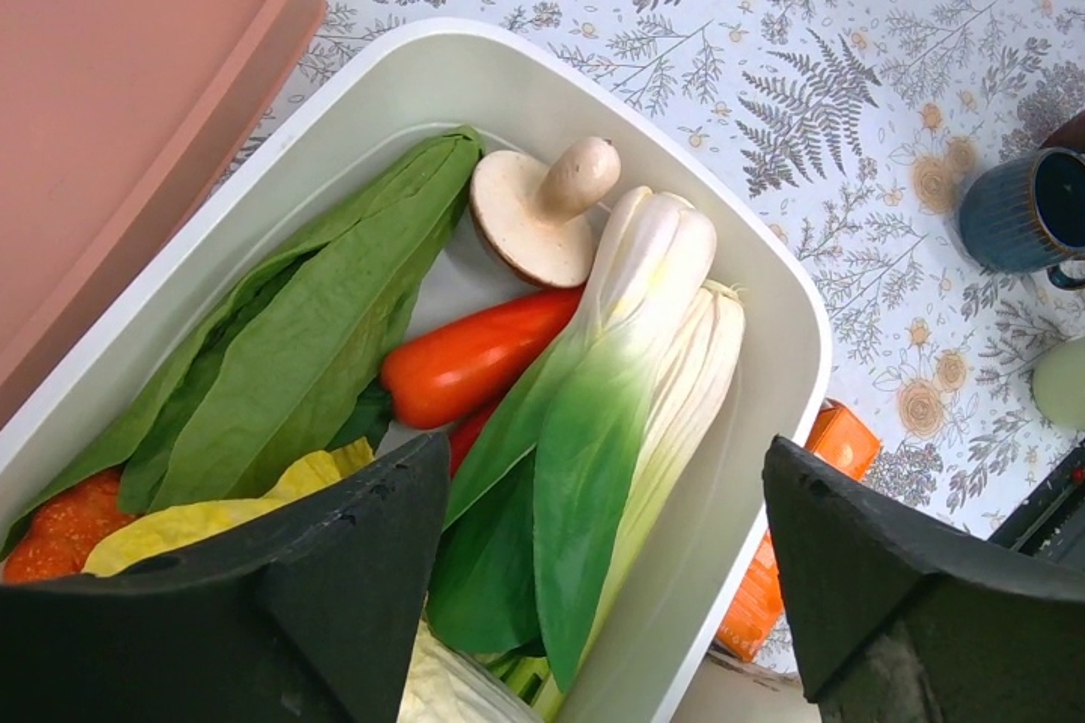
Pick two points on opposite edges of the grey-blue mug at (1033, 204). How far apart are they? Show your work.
Real size ≈ 8.2 cm
Opposite edges: (1033, 152), (1033, 271)
Apparent size = 271 - 152 = 119 px
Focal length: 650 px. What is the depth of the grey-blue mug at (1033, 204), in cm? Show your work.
Depth = focal length * real size / apparent size = 650 * 8.2 / 119 = 44.8 cm
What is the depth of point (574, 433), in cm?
28.0
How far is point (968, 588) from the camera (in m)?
0.064
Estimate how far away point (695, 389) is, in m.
0.350
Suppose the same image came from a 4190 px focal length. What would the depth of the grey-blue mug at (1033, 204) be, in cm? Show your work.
Depth = focal length * real size / apparent size = 4190 * 8.2 / 119 = 288.7 cm
